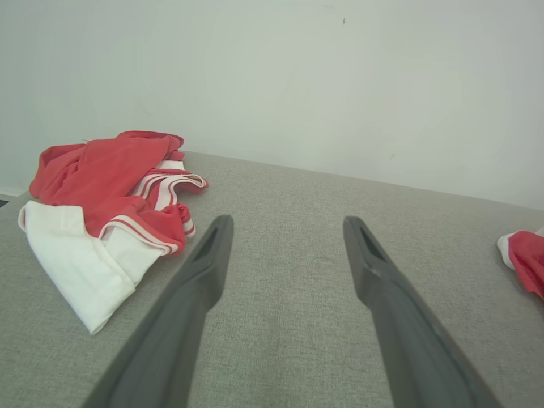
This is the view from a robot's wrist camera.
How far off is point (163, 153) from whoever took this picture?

39.1 cm

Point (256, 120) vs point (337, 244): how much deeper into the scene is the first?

34.8 cm

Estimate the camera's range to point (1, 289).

21.2 cm

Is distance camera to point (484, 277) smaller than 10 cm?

Nope

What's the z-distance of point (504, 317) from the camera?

23.4 cm

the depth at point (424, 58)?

56.1 cm

